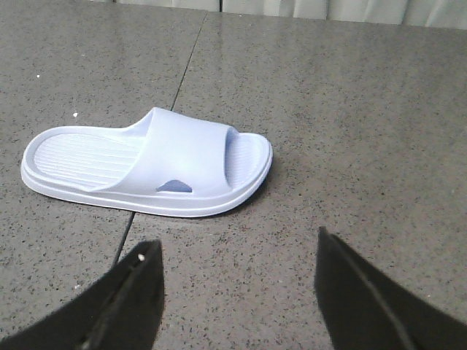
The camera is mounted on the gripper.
- Is the slipper at [172, 164] within a radius of 90 mm around the gripper fingertips?
= no
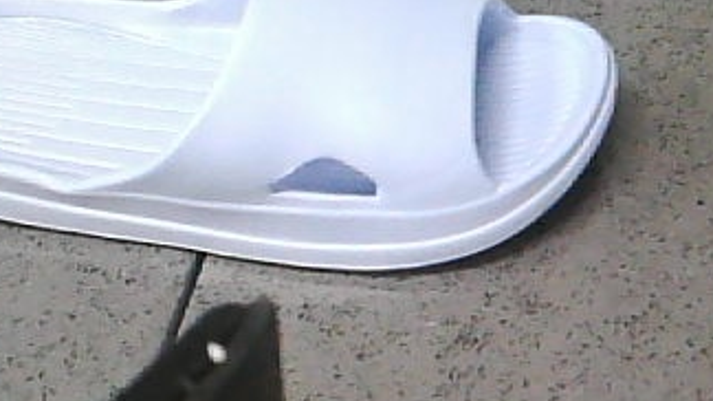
- Is the slipper at [326, 113] within a radius of 100 mm around the gripper fingertips?
= no
